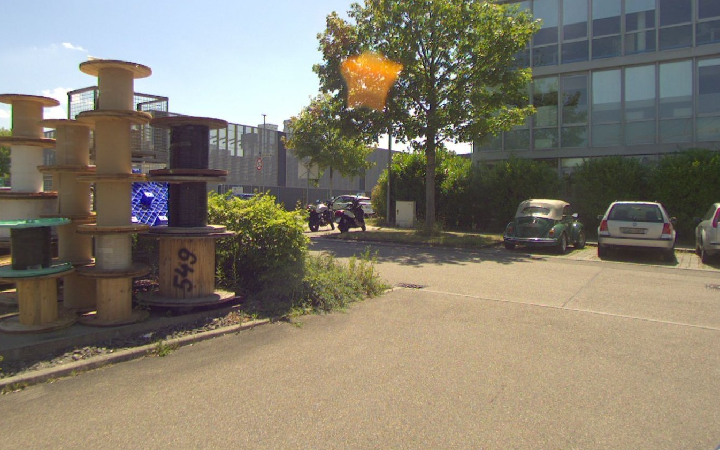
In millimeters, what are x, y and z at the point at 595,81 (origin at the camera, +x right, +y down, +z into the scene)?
(9987, -5972, 23930)

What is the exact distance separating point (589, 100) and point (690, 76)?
141 inches

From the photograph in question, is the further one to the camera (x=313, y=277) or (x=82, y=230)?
(x=313, y=277)

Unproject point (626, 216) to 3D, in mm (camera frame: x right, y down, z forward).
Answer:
(6644, -230, 14363)

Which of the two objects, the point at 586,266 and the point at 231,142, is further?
the point at 231,142

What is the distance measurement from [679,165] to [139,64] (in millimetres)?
18761

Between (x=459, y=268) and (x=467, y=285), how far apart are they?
216 centimetres

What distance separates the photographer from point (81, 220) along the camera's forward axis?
612 cm

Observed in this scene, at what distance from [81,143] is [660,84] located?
23177 mm

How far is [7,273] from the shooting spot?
5.05 meters

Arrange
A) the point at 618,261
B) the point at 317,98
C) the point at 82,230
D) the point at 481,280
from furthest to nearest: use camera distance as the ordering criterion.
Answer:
1. the point at 317,98
2. the point at 618,261
3. the point at 481,280
4. the point at 82,230

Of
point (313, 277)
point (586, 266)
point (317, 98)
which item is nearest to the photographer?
point (313, 277)

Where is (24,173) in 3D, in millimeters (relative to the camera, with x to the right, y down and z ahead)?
(-4396, -641, 6469)

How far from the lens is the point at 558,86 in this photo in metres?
24.7

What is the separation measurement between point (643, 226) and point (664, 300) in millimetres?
5820

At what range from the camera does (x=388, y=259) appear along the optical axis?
12595 millimetres

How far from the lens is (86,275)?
217 inches

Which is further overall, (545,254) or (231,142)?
(231,142)

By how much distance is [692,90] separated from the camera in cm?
2243

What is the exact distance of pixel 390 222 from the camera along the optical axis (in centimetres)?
2359

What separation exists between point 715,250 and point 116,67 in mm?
14171

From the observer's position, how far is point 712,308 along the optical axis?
840 cm

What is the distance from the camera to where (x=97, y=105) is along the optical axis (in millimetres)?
5601
